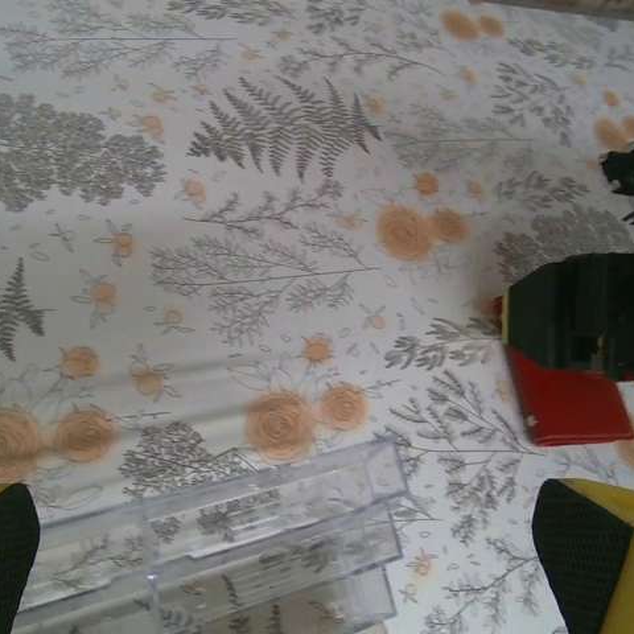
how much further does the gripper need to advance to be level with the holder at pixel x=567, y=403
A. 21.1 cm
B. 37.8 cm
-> A
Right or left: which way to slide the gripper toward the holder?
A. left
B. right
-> B
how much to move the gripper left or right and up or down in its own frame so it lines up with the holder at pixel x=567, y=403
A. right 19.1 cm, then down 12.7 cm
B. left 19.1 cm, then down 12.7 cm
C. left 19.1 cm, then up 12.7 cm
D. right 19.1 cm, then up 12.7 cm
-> A
